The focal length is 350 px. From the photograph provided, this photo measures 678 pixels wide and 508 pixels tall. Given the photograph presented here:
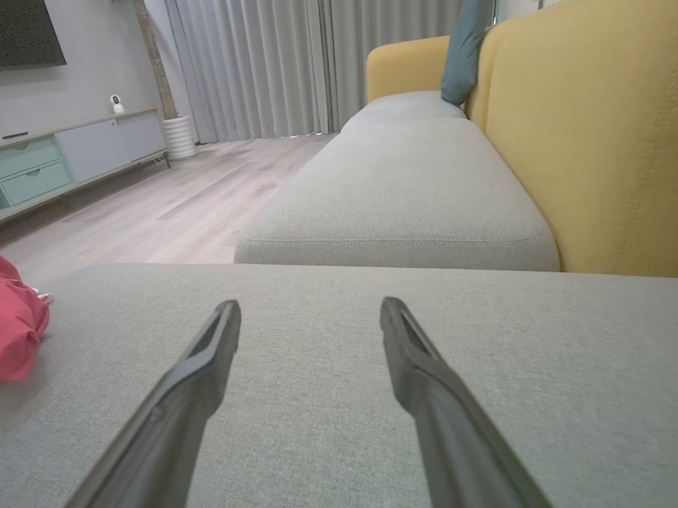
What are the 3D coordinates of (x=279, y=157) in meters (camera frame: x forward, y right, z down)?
(2.904, -0.497, -0.795)

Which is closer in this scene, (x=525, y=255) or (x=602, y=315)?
(x=602, y=315)

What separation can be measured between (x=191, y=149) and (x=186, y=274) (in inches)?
128.98

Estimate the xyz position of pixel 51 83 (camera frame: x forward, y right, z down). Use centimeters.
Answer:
(230.1, -201.9, -121.3)

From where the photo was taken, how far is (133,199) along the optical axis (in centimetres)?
224.6

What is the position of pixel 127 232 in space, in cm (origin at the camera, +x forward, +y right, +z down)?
(169.4, -108.3, -11.4)

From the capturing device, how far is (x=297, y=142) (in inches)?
133.94

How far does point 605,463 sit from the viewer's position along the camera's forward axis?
19.1cm

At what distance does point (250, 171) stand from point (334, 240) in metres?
2.189

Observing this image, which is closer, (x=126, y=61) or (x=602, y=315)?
(x=602, y=315)

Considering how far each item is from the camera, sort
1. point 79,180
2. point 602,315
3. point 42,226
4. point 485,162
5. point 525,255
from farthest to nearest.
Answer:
point 79,180 → point 42,226 → point 485,162 → point 525,255 → point 602,315

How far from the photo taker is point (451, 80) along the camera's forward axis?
67.23 inches

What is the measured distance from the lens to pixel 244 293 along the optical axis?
38.6 centimetres

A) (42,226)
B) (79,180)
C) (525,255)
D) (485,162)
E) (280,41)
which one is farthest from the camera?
(280,41)

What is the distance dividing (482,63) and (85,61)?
2.840 m

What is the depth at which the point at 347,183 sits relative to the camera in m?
0.750

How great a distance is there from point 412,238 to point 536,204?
298 millimetres

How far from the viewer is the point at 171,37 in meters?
3.526

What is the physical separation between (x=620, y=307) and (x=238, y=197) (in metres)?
1.948

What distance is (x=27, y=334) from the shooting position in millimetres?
271

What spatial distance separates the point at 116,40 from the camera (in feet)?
9.346

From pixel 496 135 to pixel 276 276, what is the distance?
0.996m

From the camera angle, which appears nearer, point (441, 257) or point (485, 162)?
point (441, 257)
